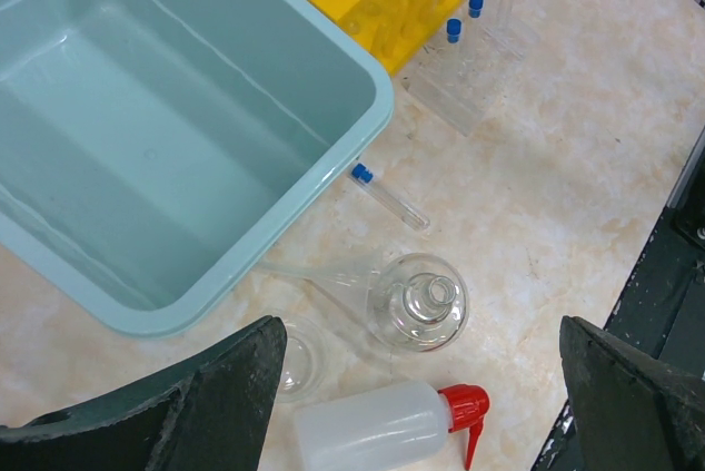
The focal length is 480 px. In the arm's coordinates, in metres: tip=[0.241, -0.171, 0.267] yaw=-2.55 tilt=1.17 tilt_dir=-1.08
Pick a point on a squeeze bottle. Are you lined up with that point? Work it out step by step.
Squeeze bottle: at (365, 433)
Spot straight below the gripper: (349, 381)
Gap right in the picture ≈ 0.008 m
Gap up in the picture ≈ -0.039 m
Picture right, in the arm's axes = (cos(yaw), sin(yaw)) = (cos(-2.55), sin(-2.55)) = (-0.830, -0.558)
Picture up, in the arm's axes = (-sin(yaw), cos(yaw)) = (0.558, -0.830)
Move = gap right × picture right + gap up × picture up = 0.008 × (-0.830, -0.558) + (-0.039) × (0.558, -0.830) = (-0.028, 0.028) m
Goal = tip + move = (0.241, -0.171) + (-0.028, 0.028) = (0.213, -0.143) m
Distance to move = √((-0.028)² + 0.028²) = 0.040 m
Lined up (within 0.02 m)? 0.040 ≥ 0.02, so no
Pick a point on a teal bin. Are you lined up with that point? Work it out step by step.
Teal bin: at (155, 121)
Spot straight below the gripper: (349, 381)
Gap right in the picture ≈ -0.170 m
Gap up in the picture ≈ 0.204 m
Picture right, in the arm's axes = (cos(yaw), sin(yaw)) = (cos(-2.55), sin(-2.55)) = (-0.830, -0.558)
Picture up, in the arm's axes = (-sin(yaw), cos(yaw)) = (0.558, -0.830)
Move = gap right × picture right + gap up × picture up = -0.170 × (-0.830, -0.558) + 0.204 × (0.558, -0.830) = (0.255, -0.074) m
Goal = tip + move = (0.241, -0.171) + (0.255, -0.074) = (0.496, -0.245) m
Distance to move = √(0.255² + (-0.074)²) = 0.266 m
Lined up (within 0.02 m)? 0.266 ≥ 0.02, so no
